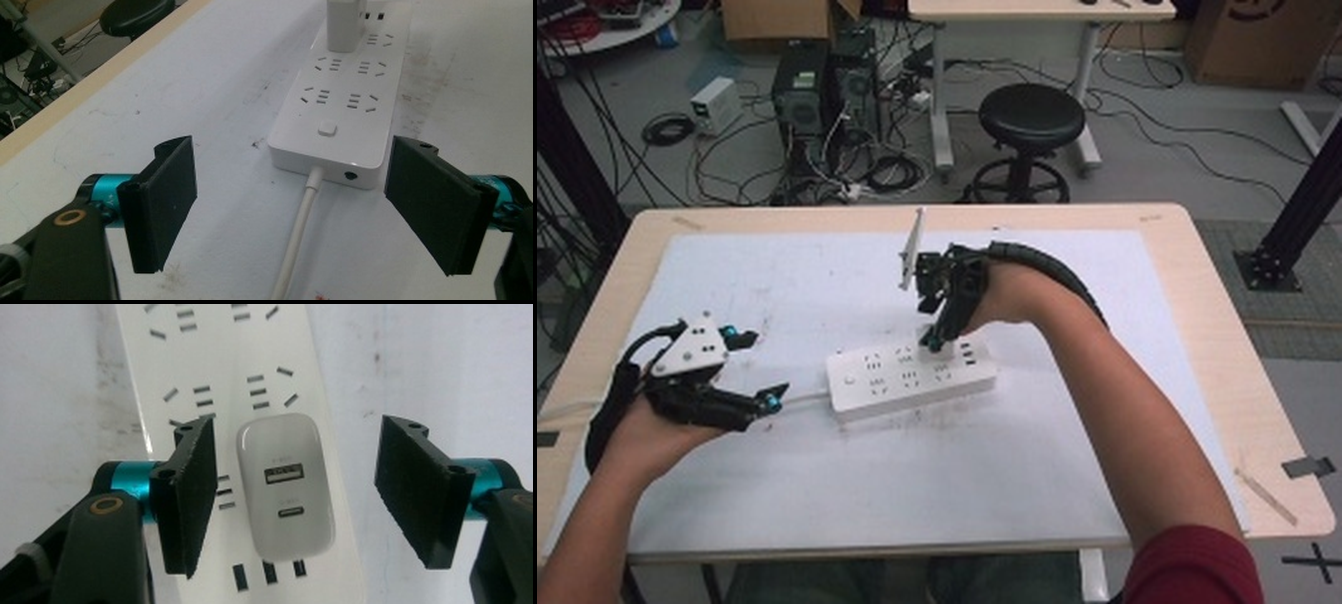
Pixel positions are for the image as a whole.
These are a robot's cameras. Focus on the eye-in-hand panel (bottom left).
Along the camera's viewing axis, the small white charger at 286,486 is 0.16 m out.
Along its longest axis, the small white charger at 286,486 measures 0.07 m.
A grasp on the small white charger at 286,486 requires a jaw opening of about 0.04 m.
